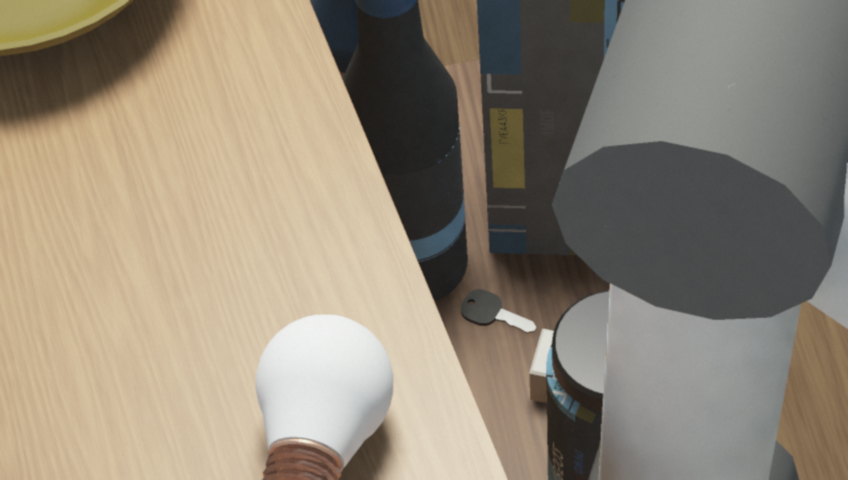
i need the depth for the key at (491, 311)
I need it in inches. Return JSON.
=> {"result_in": 46}
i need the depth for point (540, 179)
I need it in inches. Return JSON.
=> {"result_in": 45}
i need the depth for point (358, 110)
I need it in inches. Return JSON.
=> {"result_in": 42}
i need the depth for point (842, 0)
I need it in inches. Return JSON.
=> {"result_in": 26}
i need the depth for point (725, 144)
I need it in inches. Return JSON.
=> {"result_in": 24}
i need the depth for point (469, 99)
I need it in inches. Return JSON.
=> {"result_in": 50}
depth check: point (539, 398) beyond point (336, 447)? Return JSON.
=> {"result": true}
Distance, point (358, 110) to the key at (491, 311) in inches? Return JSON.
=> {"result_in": 6}
